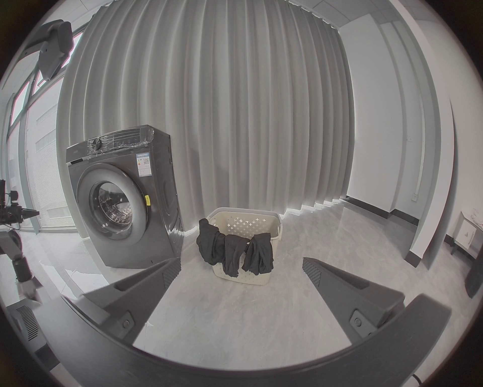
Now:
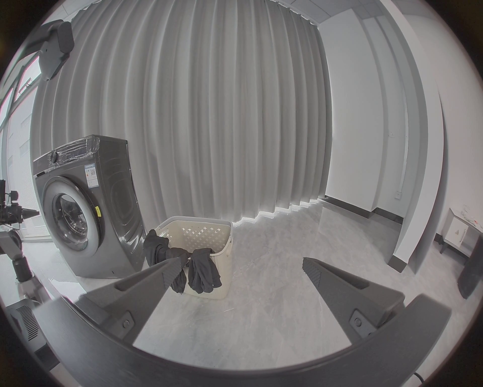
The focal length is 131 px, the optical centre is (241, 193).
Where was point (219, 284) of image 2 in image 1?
[272, 267]
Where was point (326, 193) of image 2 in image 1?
[347, 193]
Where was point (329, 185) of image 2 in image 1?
[350, 186]
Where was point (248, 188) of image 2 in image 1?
[279, 185]
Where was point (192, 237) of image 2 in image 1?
[235, 227]
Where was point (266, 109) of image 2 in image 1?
[296, 112]
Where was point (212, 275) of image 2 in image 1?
[270, 258]
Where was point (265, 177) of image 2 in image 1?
[294, 175]
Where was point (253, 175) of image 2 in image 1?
[284, 173]
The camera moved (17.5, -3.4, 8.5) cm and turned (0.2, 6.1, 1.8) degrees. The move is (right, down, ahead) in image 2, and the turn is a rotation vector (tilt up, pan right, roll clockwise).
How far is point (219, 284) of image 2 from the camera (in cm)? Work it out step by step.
Match in image 1: (272, 267)
Lens distortion: too large to triangulate
Depth ≈ 44.4 cm
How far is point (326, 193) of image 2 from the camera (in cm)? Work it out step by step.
Match in image 1: (347, 193)
Lens distortion: too large to triangulate
Depth ≈ 175.4 cm
